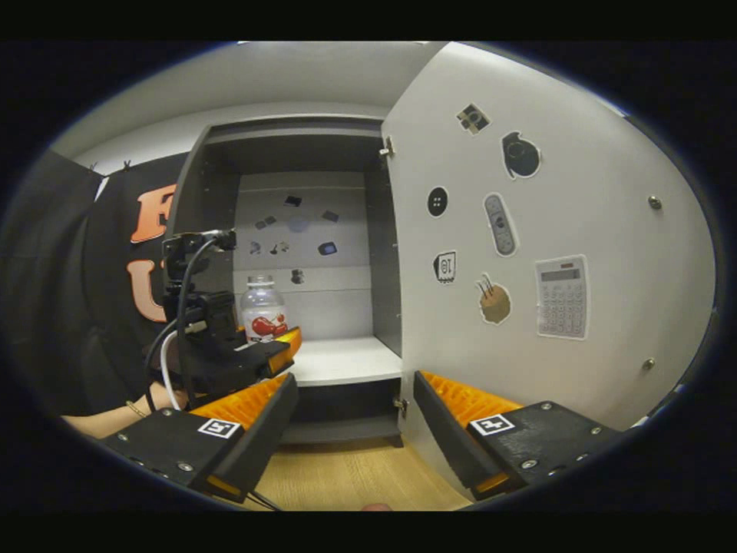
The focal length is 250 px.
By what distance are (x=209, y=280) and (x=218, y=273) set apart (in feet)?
0.173

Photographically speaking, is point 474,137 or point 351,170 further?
point 351,170

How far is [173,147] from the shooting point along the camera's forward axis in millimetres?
950

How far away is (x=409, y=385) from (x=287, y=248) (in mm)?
499

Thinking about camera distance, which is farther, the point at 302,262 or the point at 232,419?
the point at 302,262

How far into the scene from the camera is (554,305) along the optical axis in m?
0.122

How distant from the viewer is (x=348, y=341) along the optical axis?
0.628 m

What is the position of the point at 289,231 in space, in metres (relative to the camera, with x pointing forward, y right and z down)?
(0.647, -0.218, -0.143)

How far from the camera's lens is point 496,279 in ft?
0.589

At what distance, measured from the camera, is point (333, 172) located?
0.688 metres

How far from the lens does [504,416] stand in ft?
0.233

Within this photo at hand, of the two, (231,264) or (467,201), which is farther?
(231,264)

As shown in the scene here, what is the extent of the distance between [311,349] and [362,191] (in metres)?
0.530

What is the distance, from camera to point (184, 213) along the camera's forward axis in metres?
0.315

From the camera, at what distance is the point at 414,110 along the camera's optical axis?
0.930 feet

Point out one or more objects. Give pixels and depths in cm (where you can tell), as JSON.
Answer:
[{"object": "white cabinet door", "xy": [543, 253], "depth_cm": 13.1}, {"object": "wooden floor", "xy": [351, 477]}, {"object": "bottle", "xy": [264, 308]}]

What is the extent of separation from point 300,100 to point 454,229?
1.828 metres

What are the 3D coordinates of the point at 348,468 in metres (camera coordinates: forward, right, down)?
(0.380, -0.035, 0.479)
